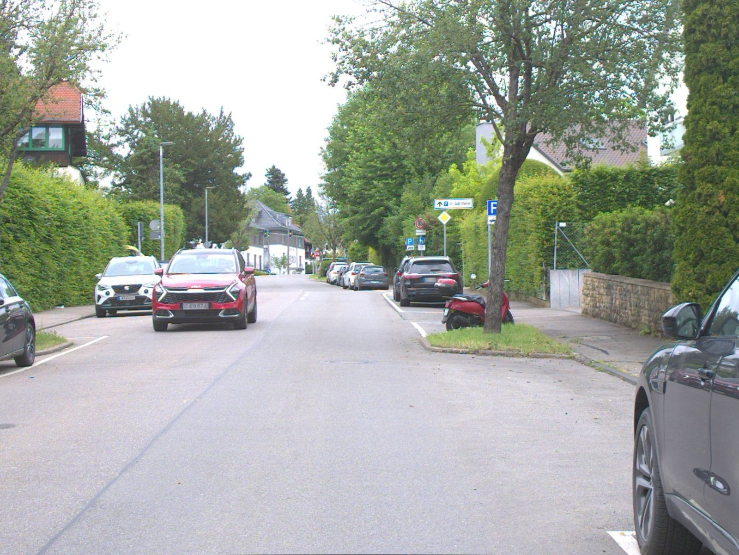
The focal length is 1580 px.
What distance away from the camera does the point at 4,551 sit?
8.28 metres

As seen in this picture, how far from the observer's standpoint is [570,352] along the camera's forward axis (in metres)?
24.8

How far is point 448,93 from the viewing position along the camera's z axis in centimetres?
2728

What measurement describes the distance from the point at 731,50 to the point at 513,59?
8.13m

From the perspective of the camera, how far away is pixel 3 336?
20.9 meters

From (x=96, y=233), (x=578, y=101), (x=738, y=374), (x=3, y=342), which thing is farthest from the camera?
(x=96, y=233)

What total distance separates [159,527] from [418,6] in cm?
2026

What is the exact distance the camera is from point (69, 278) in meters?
45.3

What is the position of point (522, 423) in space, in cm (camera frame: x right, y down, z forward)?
(143, 136, 1487)

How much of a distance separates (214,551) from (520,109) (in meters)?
20.4

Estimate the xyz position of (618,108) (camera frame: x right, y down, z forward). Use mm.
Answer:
(4291, -2887, 27339)

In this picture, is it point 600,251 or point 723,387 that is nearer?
point 723,387

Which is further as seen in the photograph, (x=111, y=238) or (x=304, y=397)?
(x=111, y=238)

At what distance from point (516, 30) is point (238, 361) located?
711 cm

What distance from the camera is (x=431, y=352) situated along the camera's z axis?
26.4 metres

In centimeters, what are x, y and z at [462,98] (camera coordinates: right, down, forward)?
(156, -299, 2663)

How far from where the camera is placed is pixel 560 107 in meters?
26.0

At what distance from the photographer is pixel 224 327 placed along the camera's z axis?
32.5m

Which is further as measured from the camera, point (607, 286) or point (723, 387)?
point (607, 286)

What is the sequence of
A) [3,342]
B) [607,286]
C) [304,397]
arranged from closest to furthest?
[304,397], [3,342], [607,286]

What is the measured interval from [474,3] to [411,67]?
1514mm

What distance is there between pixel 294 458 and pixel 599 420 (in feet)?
13.7

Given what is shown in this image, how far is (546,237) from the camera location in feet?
140
